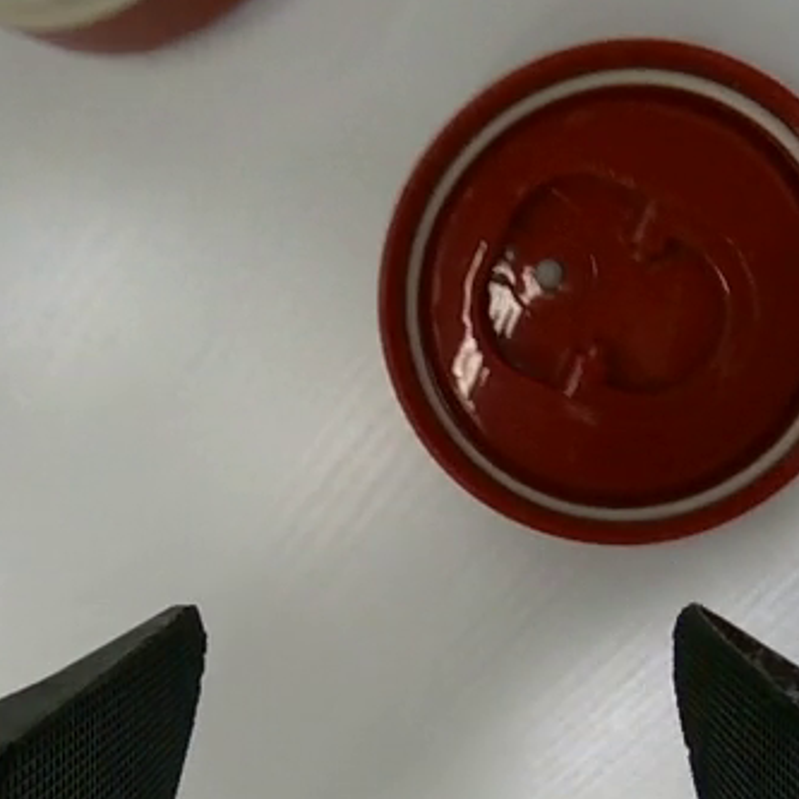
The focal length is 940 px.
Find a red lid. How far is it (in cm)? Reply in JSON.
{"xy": [632, 277], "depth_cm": 22.9}
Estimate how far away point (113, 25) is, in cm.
22.4
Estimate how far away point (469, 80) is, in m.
0.237
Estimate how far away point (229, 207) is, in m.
0.257
